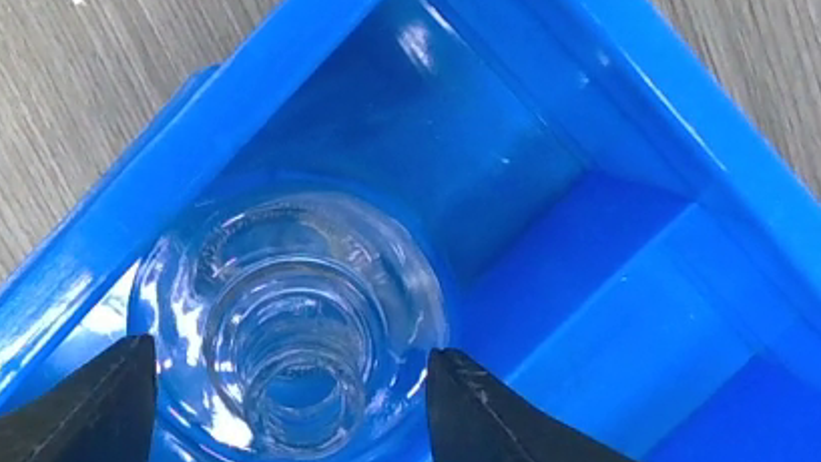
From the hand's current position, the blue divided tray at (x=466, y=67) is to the right.
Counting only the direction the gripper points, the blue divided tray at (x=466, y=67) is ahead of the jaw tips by one hundred one millimetres.
